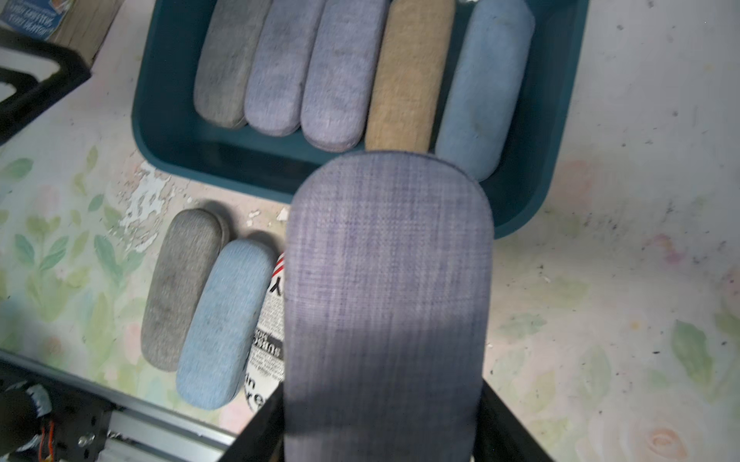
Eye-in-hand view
Estimate the camera's range to the light blue case seen at [212, 366]. (in cm)
24.8 cm
width of the light blue case seen at [212, 366], in cm?
6.1 cm
